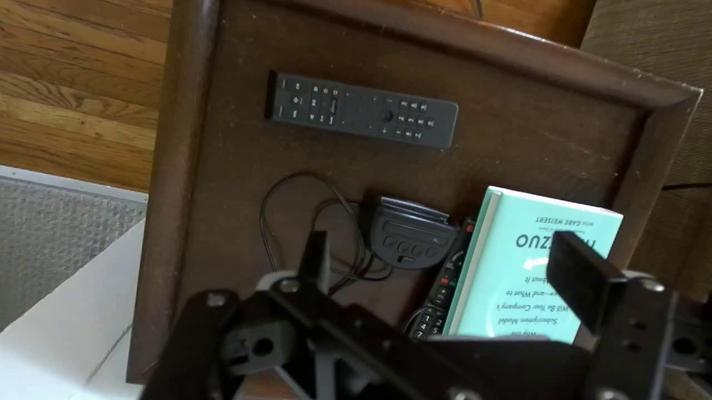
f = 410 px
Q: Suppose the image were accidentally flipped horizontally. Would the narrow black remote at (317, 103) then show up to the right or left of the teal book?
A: right
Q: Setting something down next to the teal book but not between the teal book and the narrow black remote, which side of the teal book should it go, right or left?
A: right
